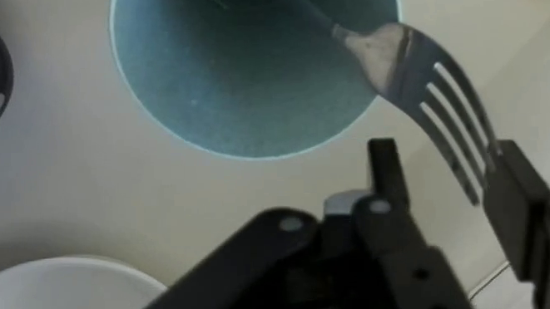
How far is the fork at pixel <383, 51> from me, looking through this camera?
about 190 millimeters

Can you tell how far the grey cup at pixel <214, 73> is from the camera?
about 253 millimeters

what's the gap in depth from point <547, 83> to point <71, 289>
about 77 millimeters

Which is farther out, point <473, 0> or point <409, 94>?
point <473, 0>

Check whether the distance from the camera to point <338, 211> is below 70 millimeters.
nope

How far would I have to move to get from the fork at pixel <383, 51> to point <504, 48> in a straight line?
about 176 millimeters

